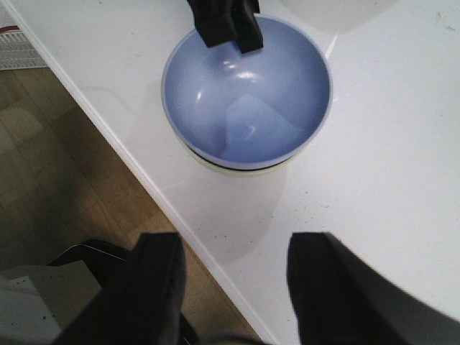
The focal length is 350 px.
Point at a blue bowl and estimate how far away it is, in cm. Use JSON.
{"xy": [246, 111], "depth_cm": 37.0}
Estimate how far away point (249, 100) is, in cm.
36.8
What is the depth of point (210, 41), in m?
0.241
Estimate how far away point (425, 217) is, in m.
0.355
